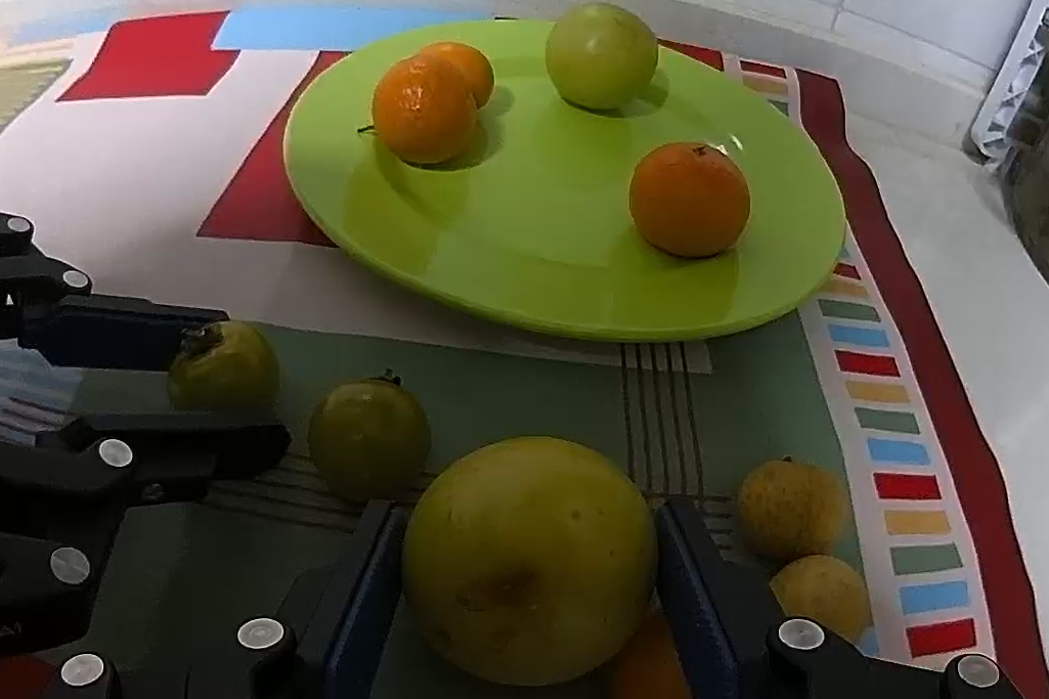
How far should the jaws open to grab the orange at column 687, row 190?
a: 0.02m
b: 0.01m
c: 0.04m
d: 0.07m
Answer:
c
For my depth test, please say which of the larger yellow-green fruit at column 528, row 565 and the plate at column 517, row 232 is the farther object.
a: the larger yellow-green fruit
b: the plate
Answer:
b
